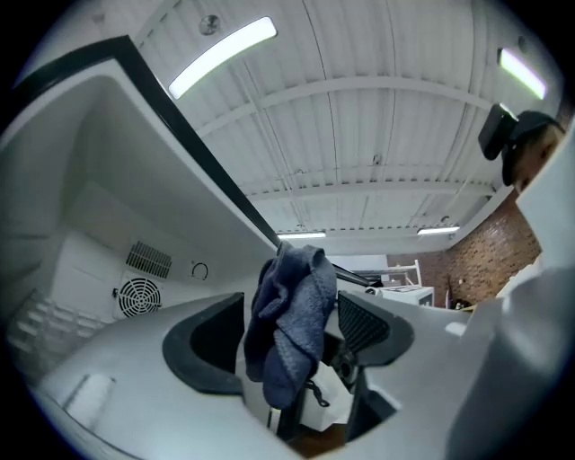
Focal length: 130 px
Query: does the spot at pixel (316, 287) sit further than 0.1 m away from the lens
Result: no
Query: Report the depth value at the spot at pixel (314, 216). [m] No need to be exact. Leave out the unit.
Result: 3.0
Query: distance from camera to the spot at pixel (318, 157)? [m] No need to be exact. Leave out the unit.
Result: 1.8
